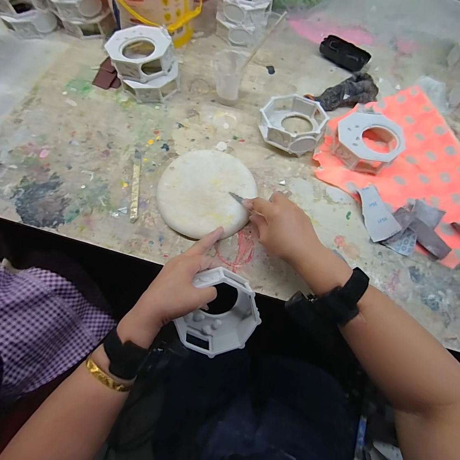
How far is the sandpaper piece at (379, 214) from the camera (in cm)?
41.2
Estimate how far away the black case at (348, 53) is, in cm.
55.4
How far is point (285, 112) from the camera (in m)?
0.434
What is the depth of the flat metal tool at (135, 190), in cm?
42.1
